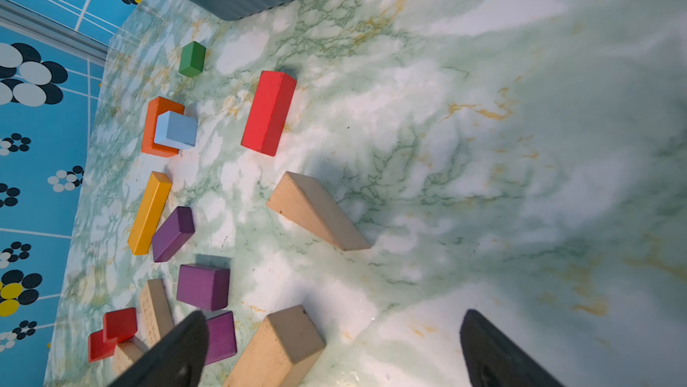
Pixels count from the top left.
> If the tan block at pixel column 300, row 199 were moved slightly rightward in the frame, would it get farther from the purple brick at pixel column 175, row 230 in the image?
Yes
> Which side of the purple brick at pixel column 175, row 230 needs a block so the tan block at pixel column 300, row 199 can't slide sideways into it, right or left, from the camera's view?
Right
